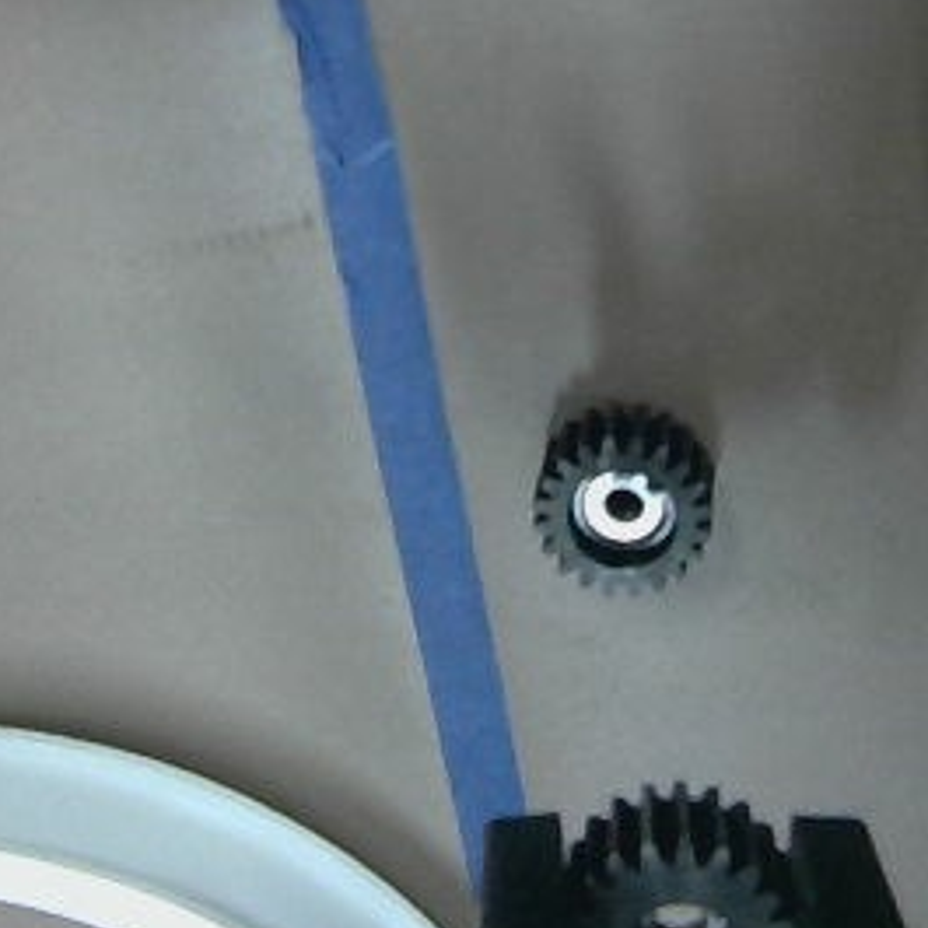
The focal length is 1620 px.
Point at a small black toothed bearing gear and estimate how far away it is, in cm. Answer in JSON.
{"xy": [621, 502], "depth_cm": 19.8}
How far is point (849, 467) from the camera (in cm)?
20.0
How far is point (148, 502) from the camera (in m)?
0.21
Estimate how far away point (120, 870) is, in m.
0.21
